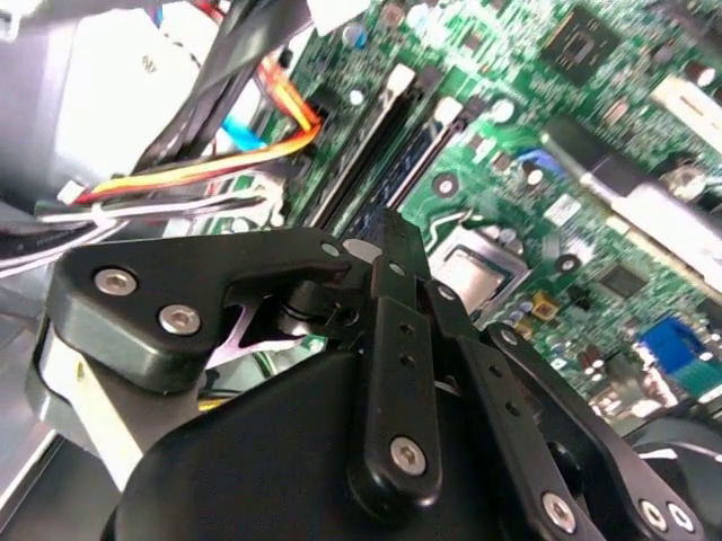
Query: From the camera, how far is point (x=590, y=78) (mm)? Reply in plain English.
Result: It's roughly 170 mm from the lens.
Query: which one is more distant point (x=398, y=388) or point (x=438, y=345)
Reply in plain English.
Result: That's point (x=438, y=345).
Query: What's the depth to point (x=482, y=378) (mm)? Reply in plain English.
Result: I'd say 91 mm.
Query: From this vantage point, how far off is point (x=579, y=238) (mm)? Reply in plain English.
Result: Roughly 210 mm from the viewpoint.
